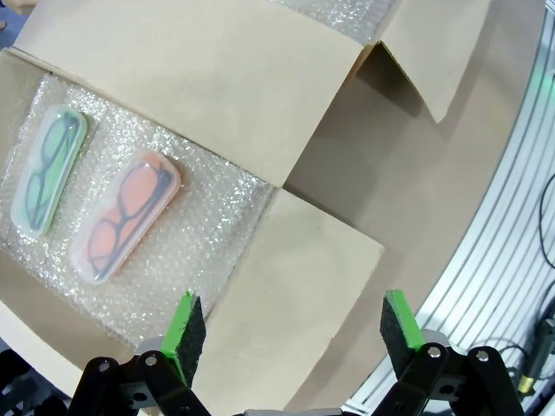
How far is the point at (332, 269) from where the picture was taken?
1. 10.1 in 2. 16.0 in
1. 10.1 in

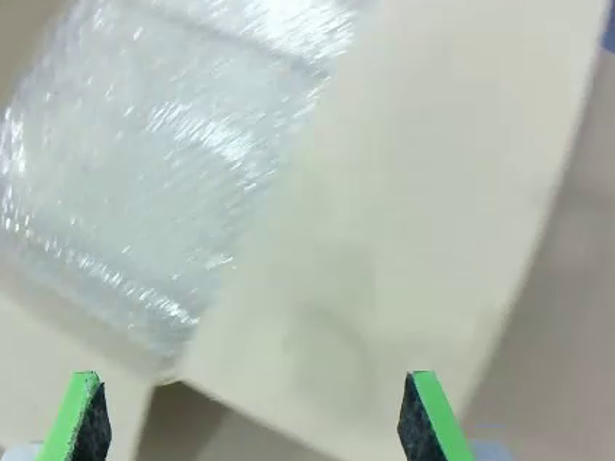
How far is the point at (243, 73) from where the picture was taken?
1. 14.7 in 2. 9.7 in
1. 14.7 in

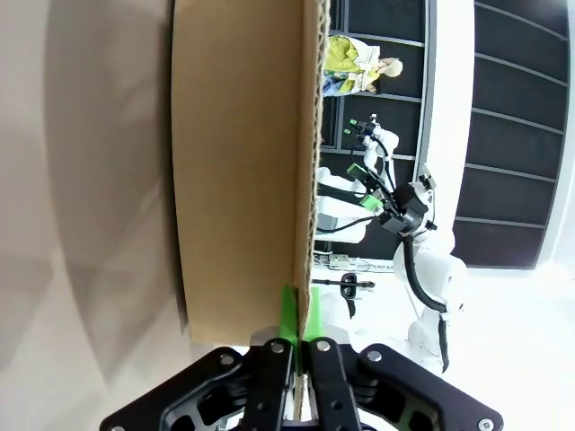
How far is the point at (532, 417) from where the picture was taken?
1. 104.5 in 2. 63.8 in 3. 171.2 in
1. 104.5 in

